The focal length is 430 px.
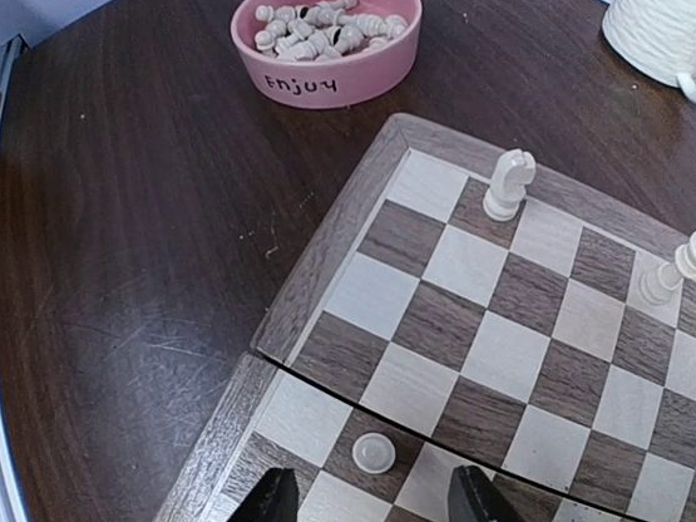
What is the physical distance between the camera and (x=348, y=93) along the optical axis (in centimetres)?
24.4

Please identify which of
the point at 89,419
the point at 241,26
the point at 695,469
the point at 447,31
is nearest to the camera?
the point at 695,469

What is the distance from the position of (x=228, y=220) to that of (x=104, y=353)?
102 millimetres

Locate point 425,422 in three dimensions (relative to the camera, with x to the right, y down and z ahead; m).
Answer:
(0.029, 0.062, 0.153)

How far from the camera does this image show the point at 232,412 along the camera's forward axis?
0.161 meters

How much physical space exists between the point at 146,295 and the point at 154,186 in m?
0.072

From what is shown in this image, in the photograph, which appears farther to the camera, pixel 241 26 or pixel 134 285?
pixel 241 26

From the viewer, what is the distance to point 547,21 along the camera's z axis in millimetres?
286

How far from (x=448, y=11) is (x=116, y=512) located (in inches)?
15.77

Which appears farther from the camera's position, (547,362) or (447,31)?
(447,31)

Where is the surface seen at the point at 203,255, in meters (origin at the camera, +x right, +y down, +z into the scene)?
(-0.078, -0.003, 0.221)

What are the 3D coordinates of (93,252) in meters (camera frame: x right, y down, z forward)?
(-0.156, -0.005, 0.230)

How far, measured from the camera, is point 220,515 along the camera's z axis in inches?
5.66

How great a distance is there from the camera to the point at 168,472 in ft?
0.573

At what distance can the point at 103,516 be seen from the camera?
16.6cm

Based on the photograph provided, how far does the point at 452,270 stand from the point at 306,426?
8.8 cm

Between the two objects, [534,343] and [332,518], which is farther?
[534,343]

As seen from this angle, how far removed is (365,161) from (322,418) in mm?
122

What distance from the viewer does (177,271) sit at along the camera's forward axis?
0.218 metres

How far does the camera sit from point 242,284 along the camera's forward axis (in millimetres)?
212

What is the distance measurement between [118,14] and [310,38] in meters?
0.267

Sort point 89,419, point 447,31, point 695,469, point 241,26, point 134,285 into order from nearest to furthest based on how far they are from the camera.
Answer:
point 695,469 → point 89,419 → point 134,285 → point 241,26 → point 447,31

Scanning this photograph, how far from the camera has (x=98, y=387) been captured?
0.638 ft
